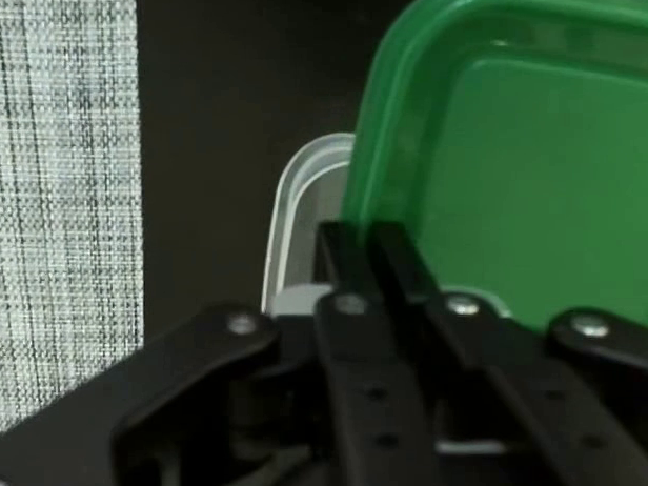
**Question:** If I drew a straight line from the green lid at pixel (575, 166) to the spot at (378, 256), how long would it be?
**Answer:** approx. 5.0 cm

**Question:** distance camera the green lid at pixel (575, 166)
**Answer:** approx. 17.5 cm

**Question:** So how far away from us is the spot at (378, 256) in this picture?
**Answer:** approx. 15.8 cm

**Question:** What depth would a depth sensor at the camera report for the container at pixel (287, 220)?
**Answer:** approx. 26.2 cm

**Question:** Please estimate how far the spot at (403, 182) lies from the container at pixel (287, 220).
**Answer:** approx. 9.7 cm

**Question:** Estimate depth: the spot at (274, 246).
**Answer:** approx. 27.5 cm

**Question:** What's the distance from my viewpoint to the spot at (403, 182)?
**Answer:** approx. 17.0 cm

